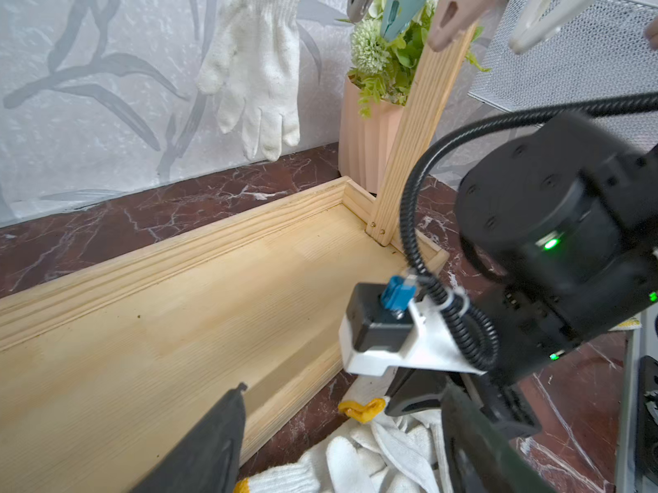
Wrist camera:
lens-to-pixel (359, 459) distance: 23.5 centimetres
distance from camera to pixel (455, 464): 8.1 centimetres
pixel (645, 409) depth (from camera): 34.4 centimetres
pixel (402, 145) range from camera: 38.7 centimetres
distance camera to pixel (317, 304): 37.8 centimetres
